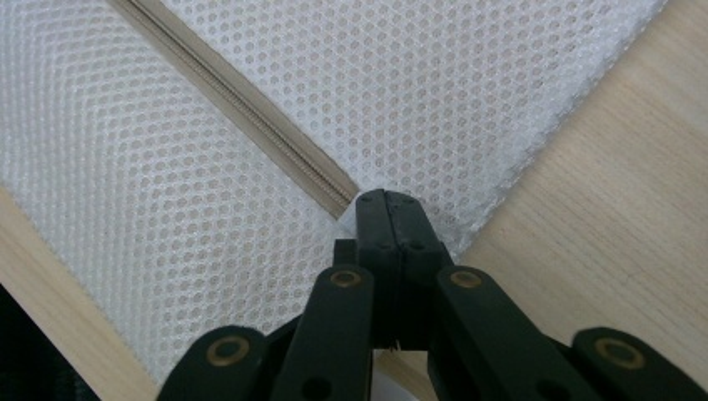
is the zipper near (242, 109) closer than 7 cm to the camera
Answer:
no
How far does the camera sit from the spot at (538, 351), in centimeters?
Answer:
Roughly 5.1 cm.
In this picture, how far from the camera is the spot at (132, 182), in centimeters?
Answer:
Close to 10.6 cm.
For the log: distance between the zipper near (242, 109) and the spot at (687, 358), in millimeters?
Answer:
roughly 145 mm
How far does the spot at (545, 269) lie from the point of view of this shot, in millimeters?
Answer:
Estimated at 104 mm.
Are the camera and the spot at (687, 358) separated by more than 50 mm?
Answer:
yes
